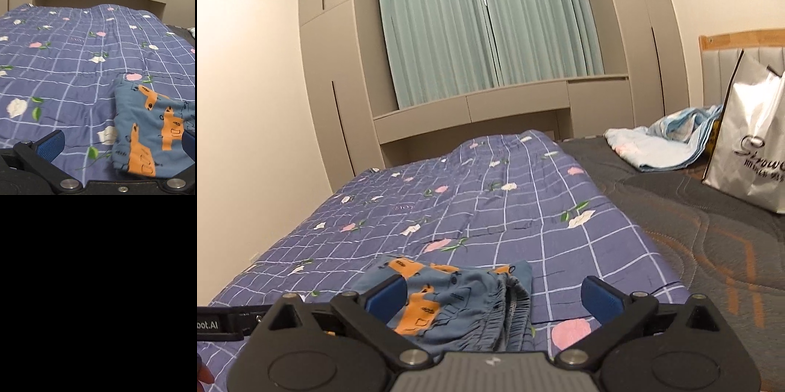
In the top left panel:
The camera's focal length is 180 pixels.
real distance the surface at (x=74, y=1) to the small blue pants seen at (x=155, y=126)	183.9 cm.
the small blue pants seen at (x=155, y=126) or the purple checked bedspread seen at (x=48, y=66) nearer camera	The small blue pants.
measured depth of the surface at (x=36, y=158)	8.3 cm.
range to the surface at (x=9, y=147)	26.3 cm.
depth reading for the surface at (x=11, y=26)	75.7 cm.
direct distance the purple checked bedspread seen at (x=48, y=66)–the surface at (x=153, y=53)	36.6 cm.
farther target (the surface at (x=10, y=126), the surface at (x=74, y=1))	The surface at (x=74, y=1).
